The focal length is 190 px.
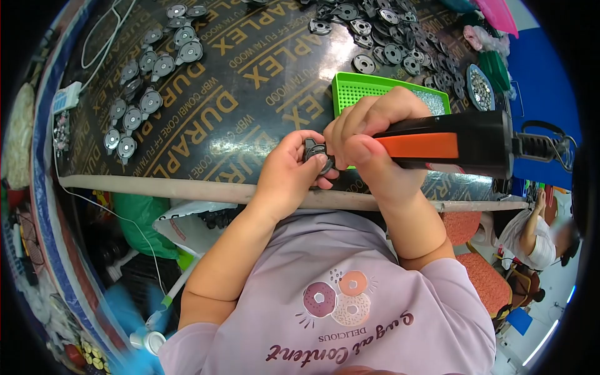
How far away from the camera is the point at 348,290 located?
0.676ft

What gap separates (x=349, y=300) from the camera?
0.646 ft

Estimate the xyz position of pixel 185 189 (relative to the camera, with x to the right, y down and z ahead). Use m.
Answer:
(-0.182, -0.003, 0.286)

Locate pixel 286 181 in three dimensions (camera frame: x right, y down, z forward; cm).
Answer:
(-0.9, -1.1, 22.5)

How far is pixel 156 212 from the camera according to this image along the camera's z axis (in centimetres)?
87.3

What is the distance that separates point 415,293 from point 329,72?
34.6 centimetres

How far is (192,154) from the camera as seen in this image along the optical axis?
28.3 cm

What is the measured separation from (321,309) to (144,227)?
1.019 metres

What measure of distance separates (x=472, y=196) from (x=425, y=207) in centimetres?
33.4

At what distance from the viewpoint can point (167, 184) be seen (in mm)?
285

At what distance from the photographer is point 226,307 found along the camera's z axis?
0.777 ft

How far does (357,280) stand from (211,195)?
248mm

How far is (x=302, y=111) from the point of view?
0.283 m

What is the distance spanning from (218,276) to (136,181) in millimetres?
245

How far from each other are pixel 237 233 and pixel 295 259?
0.330ft

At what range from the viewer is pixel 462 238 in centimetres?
71.2

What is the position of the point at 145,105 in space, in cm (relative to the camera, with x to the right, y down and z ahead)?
(-25.9, -14.9, 23.7)

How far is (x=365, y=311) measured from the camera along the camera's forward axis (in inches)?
7.09
